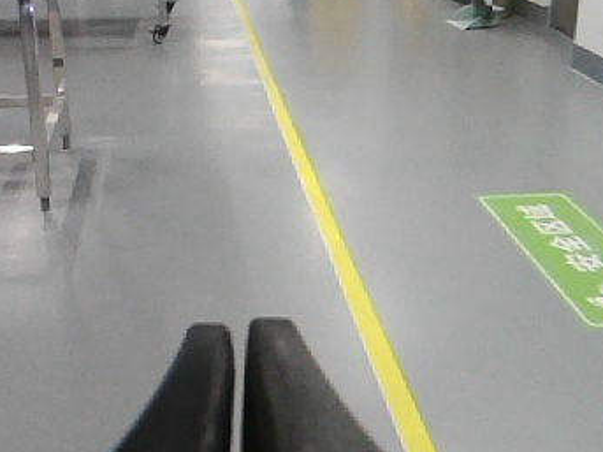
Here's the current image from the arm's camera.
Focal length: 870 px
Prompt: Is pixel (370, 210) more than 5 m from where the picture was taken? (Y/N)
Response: N

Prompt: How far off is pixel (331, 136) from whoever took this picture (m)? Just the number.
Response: 3.164

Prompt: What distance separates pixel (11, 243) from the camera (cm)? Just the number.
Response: 230.7

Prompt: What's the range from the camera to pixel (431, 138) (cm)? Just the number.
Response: 315.4

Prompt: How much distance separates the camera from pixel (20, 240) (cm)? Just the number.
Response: 233.1

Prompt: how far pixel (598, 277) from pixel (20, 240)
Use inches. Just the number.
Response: 58.6

